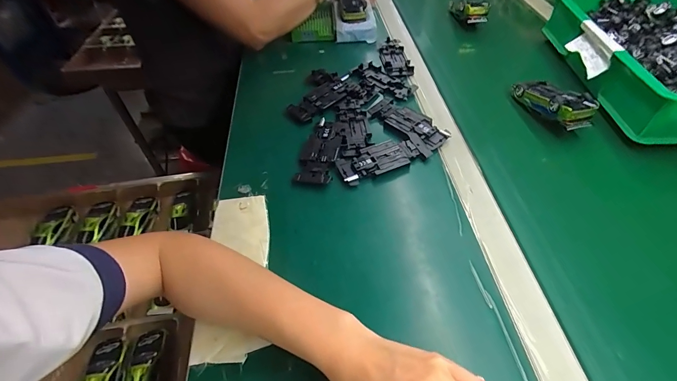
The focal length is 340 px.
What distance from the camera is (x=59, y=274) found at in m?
0.24

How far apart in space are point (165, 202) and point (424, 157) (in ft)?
1.85

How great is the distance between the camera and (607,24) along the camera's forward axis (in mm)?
598

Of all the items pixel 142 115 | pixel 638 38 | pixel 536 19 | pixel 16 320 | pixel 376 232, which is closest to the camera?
pixel 16 320

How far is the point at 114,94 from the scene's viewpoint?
122.0 centimetres

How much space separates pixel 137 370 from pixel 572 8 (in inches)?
37.14

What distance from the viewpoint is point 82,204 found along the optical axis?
0.72 metres

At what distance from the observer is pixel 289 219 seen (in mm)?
407

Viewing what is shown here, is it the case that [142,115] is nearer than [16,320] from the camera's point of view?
No

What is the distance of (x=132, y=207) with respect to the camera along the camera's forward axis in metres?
0.72

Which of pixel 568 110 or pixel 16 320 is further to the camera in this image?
pixel 568 110

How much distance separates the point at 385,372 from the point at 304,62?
55.3 cm

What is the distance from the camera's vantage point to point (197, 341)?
1.032ft

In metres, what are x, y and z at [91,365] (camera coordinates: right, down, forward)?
(-0.374, 0.265, 0.522)

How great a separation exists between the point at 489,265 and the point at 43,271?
38.2cm

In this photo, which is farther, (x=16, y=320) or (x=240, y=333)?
(x=240, y=333)

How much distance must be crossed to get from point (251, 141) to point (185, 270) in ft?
1.26

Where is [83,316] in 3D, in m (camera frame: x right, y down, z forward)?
(-0.175, 0.086, 0.236)

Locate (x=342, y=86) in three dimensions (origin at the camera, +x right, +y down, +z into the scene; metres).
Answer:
(0.007, -0.168, 0.558)

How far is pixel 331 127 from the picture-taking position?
49.6 cm

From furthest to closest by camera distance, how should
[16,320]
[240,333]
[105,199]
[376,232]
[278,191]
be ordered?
[105,199] → [278,191] → [376,232] → [240,333] → [16,320]

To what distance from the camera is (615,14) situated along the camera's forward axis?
0.61 metres

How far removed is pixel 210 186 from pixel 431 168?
1.599 ft
